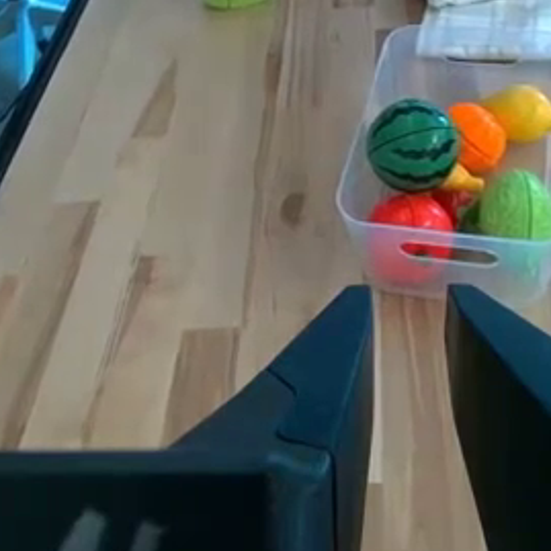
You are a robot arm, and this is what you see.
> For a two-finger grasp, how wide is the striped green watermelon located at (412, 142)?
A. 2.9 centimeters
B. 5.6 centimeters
B. 5.6 centimeters
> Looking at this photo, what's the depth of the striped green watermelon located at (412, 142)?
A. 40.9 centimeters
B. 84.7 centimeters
A. 40.9 centimeters
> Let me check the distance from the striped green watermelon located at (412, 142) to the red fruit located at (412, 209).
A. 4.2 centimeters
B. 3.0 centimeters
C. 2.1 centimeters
A. 4.2 centimeters
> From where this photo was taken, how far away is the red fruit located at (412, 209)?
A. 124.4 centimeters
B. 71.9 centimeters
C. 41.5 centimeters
C. 41.5 centimeters
